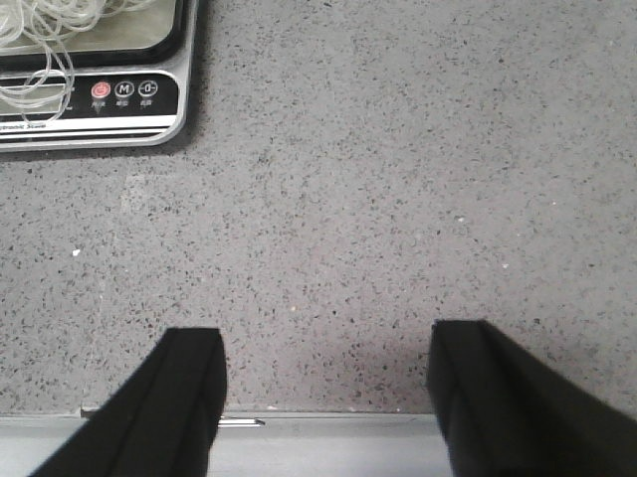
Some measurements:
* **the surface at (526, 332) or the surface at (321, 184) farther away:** surface at (321, 184)
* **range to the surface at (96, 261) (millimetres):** 281
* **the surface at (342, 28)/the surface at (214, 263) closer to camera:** surface at (214, 263)
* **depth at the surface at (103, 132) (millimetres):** 292
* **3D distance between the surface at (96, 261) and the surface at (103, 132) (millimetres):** 77
